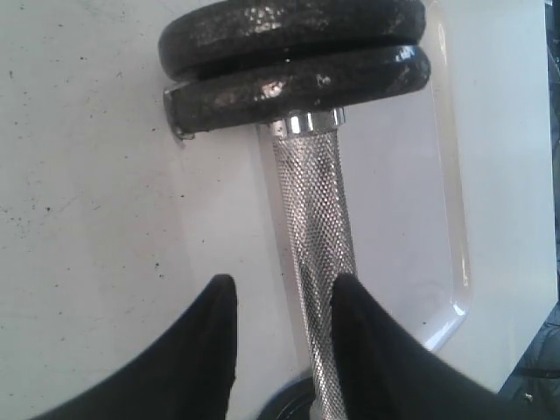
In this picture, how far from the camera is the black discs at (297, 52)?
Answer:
12.6 centimetres
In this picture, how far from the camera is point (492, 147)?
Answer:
43.5 centimetres
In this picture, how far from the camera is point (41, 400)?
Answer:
13.6 centimetres
